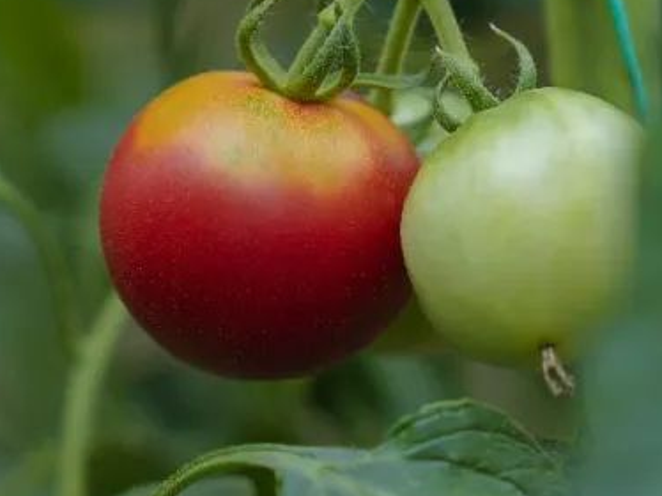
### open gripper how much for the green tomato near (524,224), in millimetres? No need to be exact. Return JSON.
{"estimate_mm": 53}

